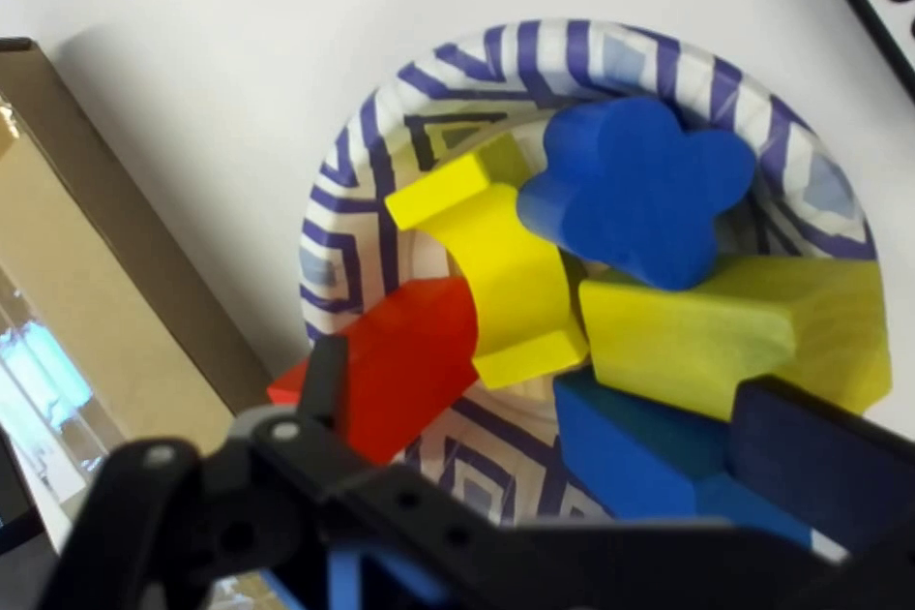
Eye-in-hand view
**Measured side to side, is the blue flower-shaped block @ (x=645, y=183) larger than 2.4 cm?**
yes

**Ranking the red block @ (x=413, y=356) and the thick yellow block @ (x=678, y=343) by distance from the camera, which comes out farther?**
the red block

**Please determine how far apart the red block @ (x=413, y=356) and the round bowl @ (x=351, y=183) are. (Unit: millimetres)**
51 mm

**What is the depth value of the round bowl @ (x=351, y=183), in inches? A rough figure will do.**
7 in

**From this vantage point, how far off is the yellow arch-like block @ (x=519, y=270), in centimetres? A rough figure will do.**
19 cm

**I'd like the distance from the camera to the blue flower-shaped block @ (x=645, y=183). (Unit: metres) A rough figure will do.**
0.15 m

